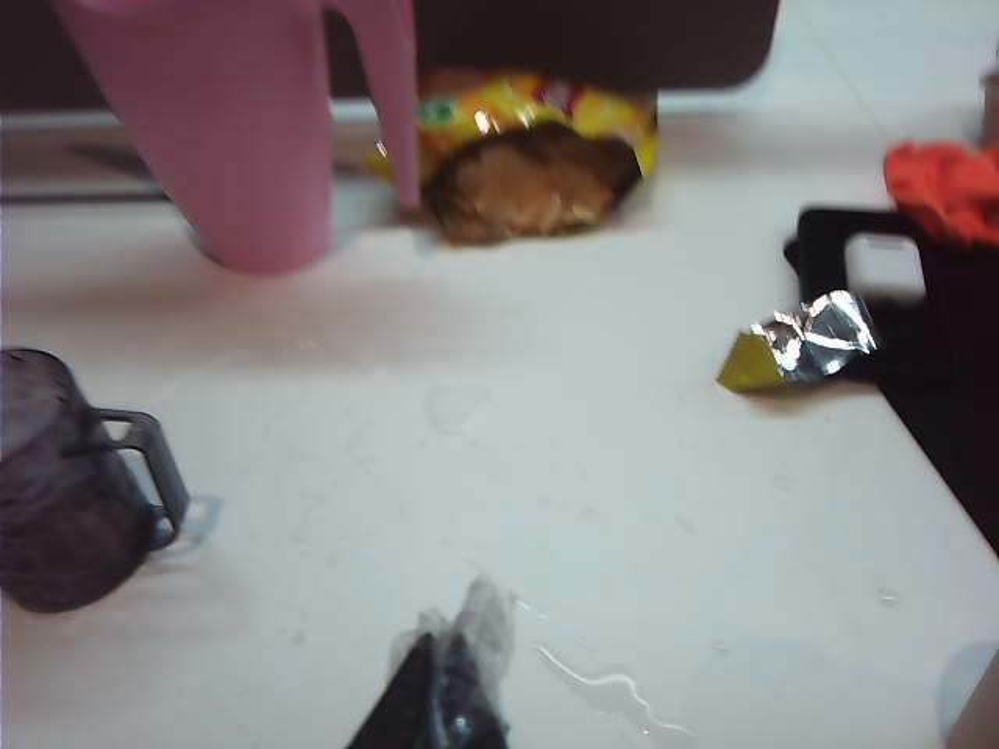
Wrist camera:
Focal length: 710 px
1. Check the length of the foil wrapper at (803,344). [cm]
Maybe 9.2 centimetres.
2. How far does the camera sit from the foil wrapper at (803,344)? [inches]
It's roughly 15.9 inches from the lens.
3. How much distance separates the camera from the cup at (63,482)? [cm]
Estimated at 29.4 centimetres.
